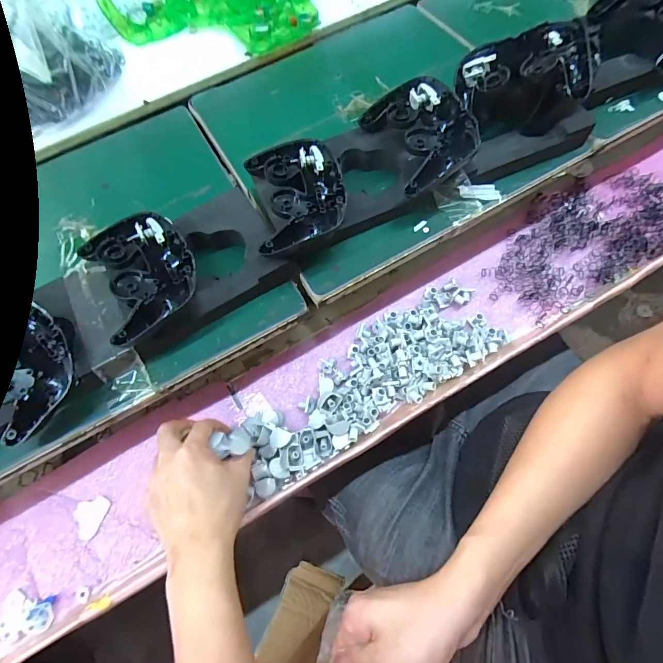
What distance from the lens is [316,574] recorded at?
0.611 meters

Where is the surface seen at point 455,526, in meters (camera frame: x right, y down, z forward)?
(0.139, 0.219, 0.424)

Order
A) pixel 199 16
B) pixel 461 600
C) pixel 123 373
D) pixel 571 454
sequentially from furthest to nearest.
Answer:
pixel 199 16
pixel 123 373
pixel 571 454
pixel 461 600

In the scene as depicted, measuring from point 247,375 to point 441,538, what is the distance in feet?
0.978

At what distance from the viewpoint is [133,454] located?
0.456 metres

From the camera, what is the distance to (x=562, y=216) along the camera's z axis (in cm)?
53.2

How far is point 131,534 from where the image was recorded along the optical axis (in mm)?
430

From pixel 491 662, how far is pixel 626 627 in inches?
7.33

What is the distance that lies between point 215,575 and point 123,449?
0.754ft

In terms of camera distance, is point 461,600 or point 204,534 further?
point 204,534

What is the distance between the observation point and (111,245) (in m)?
0.386

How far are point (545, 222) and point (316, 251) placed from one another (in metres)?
0.338

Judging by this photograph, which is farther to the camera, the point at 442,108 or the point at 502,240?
the point at 502,240

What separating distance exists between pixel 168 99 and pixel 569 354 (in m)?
0.690

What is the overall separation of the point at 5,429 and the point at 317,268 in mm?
340

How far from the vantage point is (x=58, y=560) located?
42.0 centimetres

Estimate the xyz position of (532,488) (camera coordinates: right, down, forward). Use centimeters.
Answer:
(16.8, 13.1, 31.6)

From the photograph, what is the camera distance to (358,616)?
30.3cm

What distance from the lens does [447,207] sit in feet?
1.453

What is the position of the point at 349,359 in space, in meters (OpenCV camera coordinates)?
(0.023, 0.036, 0.487)

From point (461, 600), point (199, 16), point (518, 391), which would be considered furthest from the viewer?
point (199, 16)

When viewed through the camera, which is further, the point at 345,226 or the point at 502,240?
the point at 502,240

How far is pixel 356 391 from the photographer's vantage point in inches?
18.35
